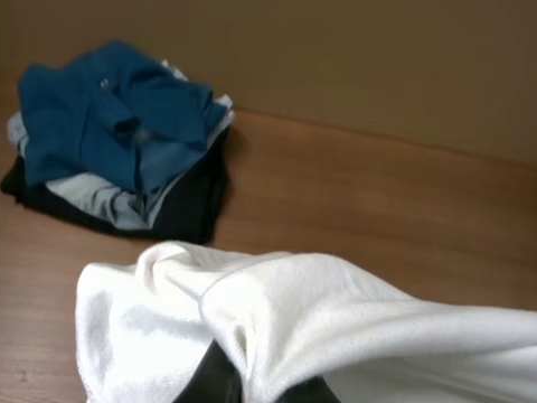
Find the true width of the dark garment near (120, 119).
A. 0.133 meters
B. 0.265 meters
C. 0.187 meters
B
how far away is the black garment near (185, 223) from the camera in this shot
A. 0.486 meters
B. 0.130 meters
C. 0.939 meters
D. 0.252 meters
A
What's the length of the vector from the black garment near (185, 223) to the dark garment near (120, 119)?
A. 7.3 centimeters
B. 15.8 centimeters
B
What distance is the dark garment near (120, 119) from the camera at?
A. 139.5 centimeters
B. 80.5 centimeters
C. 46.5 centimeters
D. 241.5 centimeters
C
